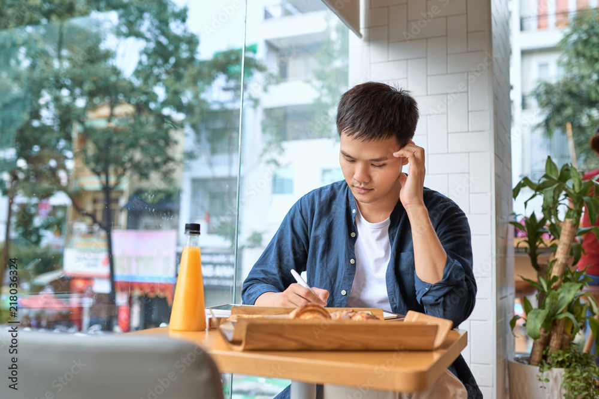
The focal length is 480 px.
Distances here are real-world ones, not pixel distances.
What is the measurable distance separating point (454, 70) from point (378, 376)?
253 centimetres

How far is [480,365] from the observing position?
261 cm

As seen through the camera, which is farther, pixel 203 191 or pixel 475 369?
pixel 203 191

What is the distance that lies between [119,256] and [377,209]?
188 centimetres

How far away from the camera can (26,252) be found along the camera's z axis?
2.57 meters

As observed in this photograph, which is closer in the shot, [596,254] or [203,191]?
[596,254]

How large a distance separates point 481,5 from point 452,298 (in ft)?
7.06

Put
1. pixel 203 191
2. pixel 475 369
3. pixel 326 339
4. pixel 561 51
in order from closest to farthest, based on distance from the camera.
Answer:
pixel 326 339 < pixel 475 369 < pixel 203 191 < pixel 561 51

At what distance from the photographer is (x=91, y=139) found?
3.69 meters

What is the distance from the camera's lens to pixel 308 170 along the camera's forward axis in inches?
150

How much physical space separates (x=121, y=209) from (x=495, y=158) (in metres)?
2.39

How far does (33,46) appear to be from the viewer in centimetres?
314

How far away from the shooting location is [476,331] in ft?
8.70

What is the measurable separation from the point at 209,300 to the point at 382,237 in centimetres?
170

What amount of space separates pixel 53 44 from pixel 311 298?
3124 mm

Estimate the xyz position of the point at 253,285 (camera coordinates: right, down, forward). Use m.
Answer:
(-0.13, 0.25, 1.39)

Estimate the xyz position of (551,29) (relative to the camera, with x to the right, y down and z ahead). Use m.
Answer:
(4.12, -2.78, 7.77)

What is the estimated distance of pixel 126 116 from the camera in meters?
4.00

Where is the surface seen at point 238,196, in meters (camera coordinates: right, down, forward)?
(-0.32, -0.02, 2.52)

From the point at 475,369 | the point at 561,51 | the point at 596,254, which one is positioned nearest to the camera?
the point at 475,369

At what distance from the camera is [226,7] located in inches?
109

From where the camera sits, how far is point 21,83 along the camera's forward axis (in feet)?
9.91
